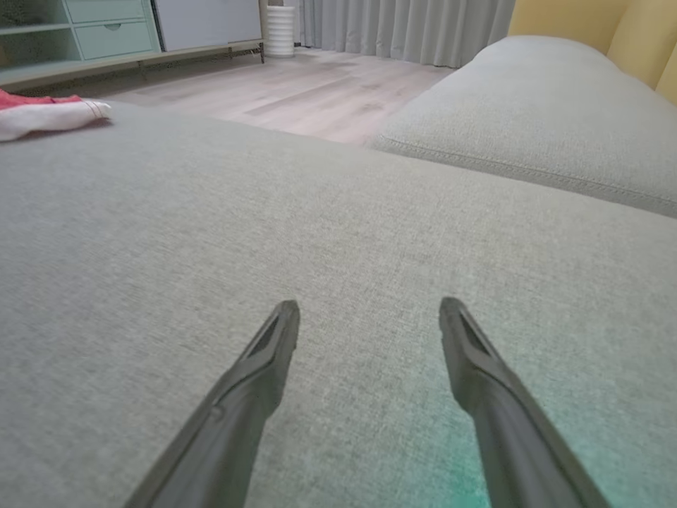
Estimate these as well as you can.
the spot at (111, 254) z distance from camera	0.167 m
measured distance the spot at (352, 195) to the spot at (443, 99)	0.442 m
further back: the spot at (166, 289) or the spot at (433, 375)	the spot at (166, 289)
the spot at (244, 68) observed depth	2.639 m
nearer of the spot at (249, 228) and the spot at (352, 195)	the spot at (249, 228)
distance between the spot at (111, 254) and the spot at (249, 228)	0.063 m
the spot at (443, 99) z-depth	0.571 m
